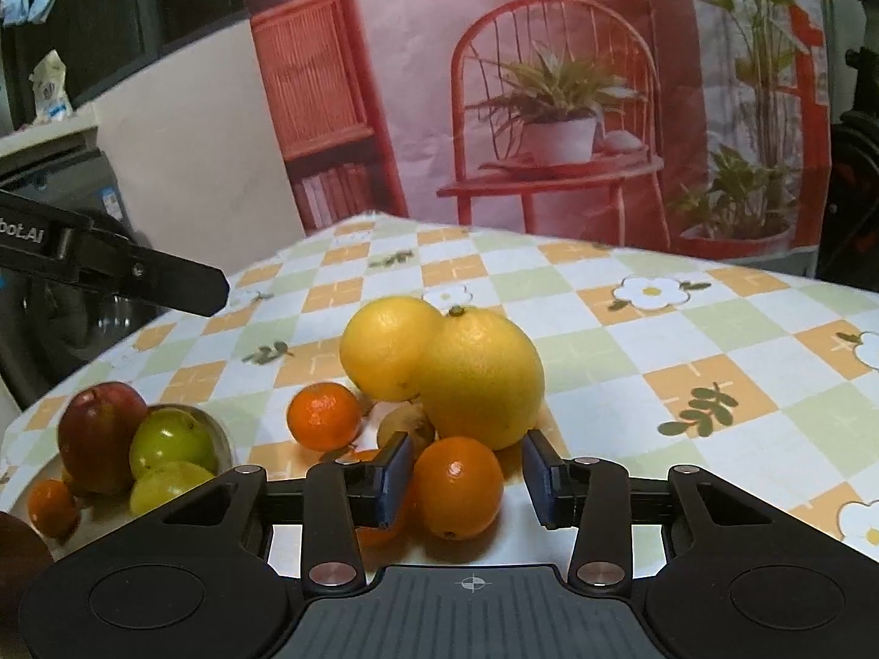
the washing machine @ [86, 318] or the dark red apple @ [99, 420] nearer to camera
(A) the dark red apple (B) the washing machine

(A)

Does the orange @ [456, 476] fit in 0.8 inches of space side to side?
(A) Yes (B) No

(B)

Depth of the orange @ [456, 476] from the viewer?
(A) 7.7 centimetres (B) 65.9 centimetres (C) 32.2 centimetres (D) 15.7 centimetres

(D)

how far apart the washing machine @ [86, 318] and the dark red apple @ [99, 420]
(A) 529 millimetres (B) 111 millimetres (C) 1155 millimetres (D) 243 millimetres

(C)

